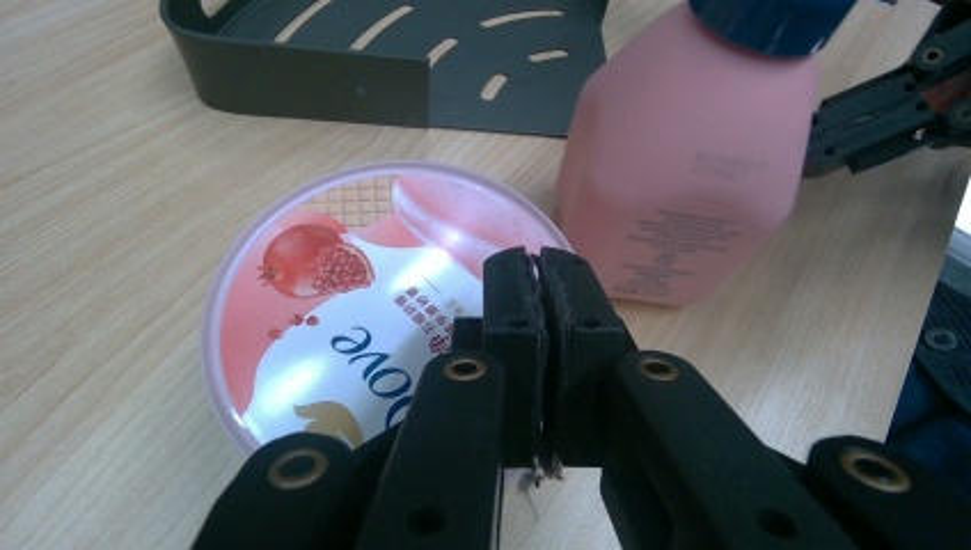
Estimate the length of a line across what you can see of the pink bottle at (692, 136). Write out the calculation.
True size ≈ 7.1 cm
Edges: (578, 103), (800, 169)
Size in the image = √((800 - 578)² + (169 - 103)²) = 232 px
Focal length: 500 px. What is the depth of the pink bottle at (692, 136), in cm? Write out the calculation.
Depth = focal length × true size / size in the image = 500 × 7.1 / 232 = 15.3 cm
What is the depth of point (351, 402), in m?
0.111
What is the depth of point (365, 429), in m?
0.102
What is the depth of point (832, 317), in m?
0.220
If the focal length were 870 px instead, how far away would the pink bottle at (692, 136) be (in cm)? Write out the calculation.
Depth = focal length × true size / size in the image = 870 × 7.1 / 232 = 26.6 cm
